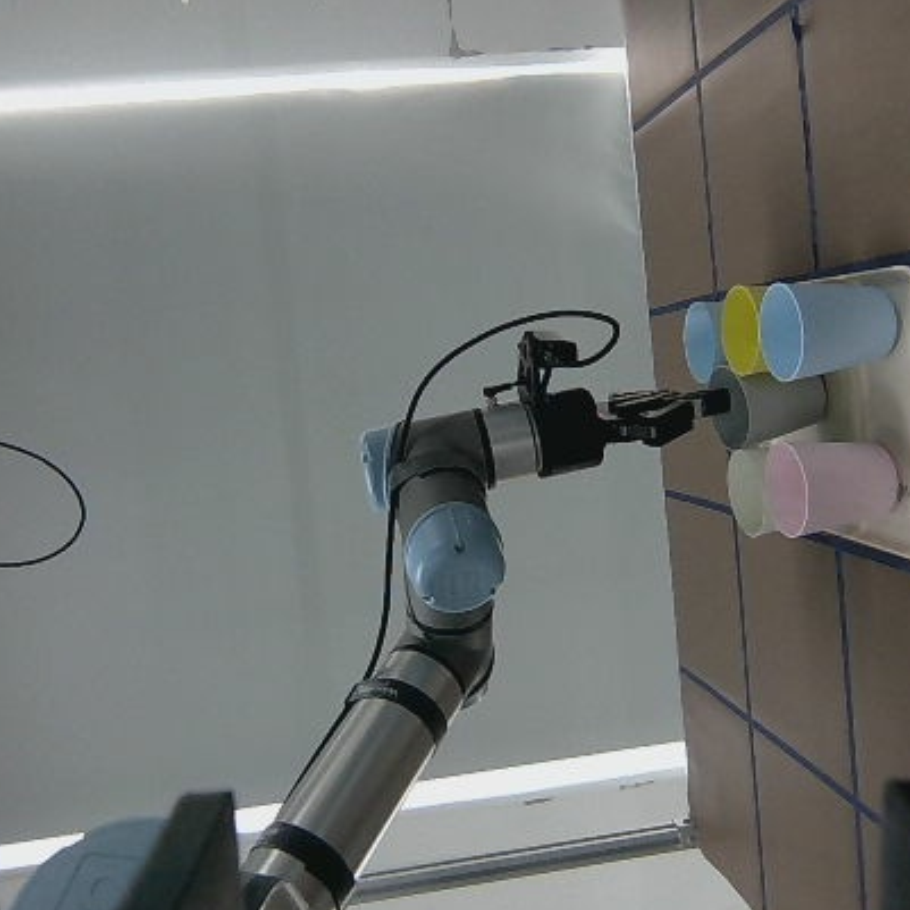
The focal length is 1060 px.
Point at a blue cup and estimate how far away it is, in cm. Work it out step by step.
Location: (822, 327)
Opposite edges: (760, 334), (898, 324)
Span in the image = √((898 − 760)² + (334 − 324)²) = 138 px
Real span ≈ 10.2 cm
Depth = focal length × real span ÷ span in the image = 1060 × 10.2 ÷ 138 = 78.3 cm
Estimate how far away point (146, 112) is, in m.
2.516
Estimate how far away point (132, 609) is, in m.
2.569
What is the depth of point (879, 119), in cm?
80.5
